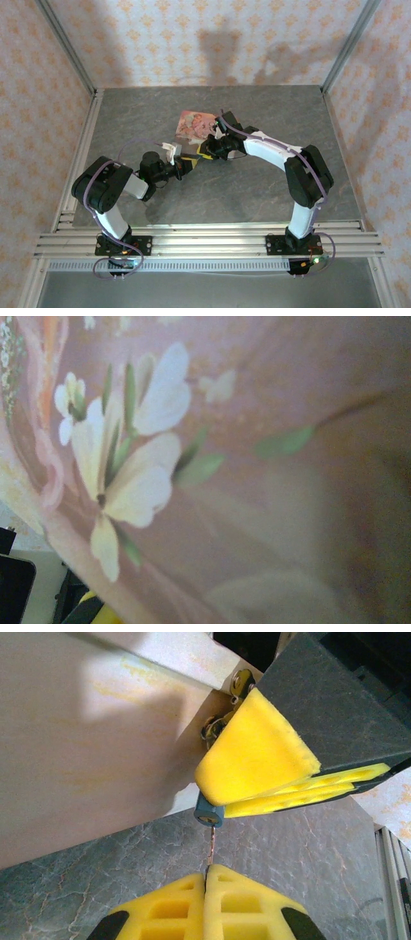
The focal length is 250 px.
1. The spot at x=321, y=808 — depth?
448 millimetres.
2. How far would I have to move to get from the blue padlock at x=207, y=812 to the tabletop at x=97, y=888 in a straight line?
99 millimetres.
3. Between the spot at x=281, y=809 and the spot at x=245, y=826, how far is it?
153 millimetres.
4. depth from camera for the spot at x=276, y=875
253 millimetres.
5. I'm wondering how far the spot at x=216, y=654 is from the spot at x=30, y=861.
139 millimetres.
6. Please tell me the depth of the blue padlock at x=207, y=812 as seen from the camera.
91 millimetres.
7. Please tell me the depth of the tabletop at x=97, y=888 as seen from the camera.
147 millimetres.
8. Q: distance between the spot at x=276, y=875 and the spot at x=321, y=808?
244 millimetres.
